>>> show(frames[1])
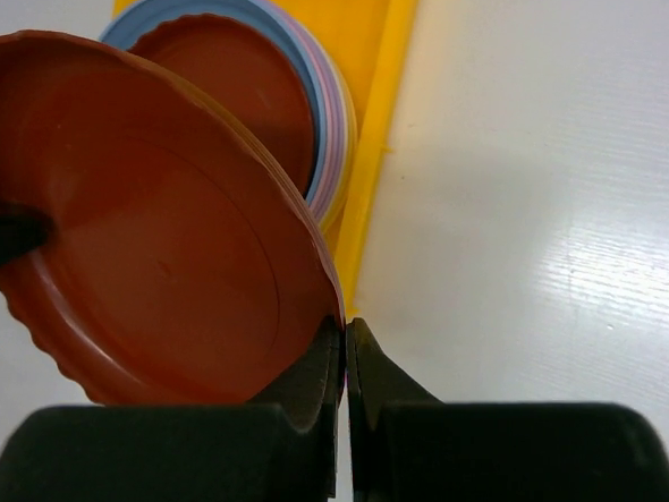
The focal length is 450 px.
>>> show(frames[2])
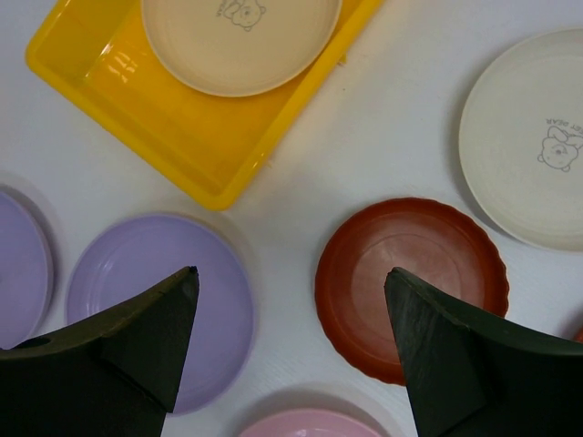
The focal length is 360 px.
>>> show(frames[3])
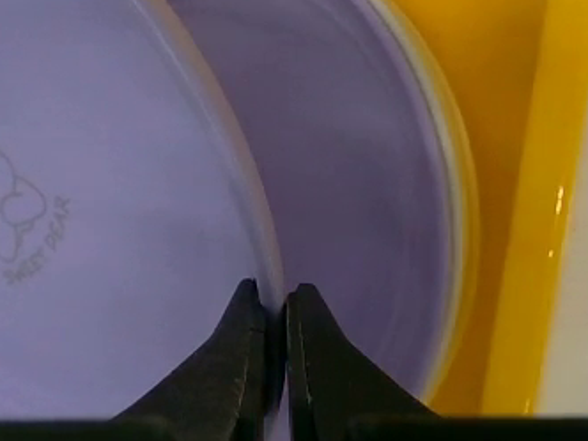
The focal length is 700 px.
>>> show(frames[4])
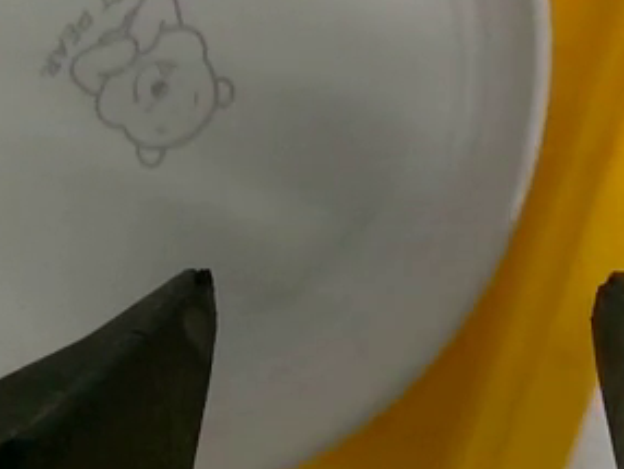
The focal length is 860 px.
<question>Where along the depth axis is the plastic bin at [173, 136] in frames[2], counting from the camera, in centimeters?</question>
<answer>37.5 cm</answer>
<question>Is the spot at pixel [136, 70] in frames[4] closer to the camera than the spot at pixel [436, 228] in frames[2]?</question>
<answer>yes</answer>
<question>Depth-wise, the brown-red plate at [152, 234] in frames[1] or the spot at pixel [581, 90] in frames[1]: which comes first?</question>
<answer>the brown-red plate at [152, 234] in frames[1]</answer>
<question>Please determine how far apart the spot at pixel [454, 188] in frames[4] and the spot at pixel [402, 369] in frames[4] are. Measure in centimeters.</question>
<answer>4.2 cm</answer>
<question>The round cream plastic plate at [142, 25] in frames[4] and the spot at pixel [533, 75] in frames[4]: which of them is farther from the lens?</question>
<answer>the round cream plastic plate at [142, 25] in frames[4]</answer>
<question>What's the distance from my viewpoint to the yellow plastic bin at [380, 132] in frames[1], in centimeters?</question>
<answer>28.4 cm</answer>
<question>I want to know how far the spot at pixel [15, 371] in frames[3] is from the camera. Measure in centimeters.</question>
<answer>20.9 cm</answer>
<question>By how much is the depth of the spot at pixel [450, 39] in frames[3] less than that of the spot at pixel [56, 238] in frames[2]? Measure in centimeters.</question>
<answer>16.4 cm</answer>
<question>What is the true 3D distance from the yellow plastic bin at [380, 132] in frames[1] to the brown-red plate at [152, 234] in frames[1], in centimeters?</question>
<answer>16.3 cm</answer>
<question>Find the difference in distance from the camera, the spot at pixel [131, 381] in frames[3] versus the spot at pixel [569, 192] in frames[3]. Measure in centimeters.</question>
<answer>3.1 cm</answer>
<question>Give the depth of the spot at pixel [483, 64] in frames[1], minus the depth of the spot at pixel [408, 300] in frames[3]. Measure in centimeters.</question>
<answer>10.4 cm</answer>
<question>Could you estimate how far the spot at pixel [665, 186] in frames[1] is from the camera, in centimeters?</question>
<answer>27.0 cm</answer>
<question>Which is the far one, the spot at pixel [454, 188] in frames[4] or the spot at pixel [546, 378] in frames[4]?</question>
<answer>the spot at pixel [454, 188] in frames[4]</answer>
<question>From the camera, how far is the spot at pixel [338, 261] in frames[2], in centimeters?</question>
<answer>34.8 cm</answer>
